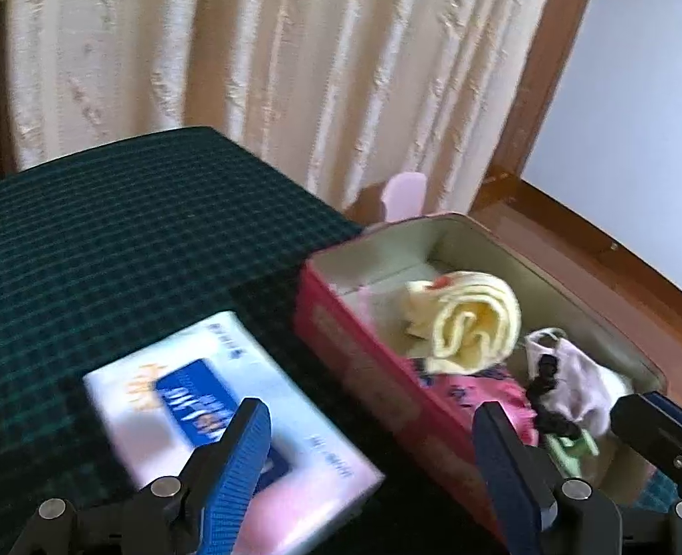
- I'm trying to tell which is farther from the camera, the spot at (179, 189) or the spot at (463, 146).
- The spot at (463, 146).
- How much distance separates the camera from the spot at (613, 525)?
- 5.5 centimetres.
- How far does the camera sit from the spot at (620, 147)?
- 184.7 centimetres.
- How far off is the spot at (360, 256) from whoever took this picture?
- 30.2 centimetres.
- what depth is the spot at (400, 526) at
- 19.0 centimetres.
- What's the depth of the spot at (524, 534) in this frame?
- 6.6 centimetres.
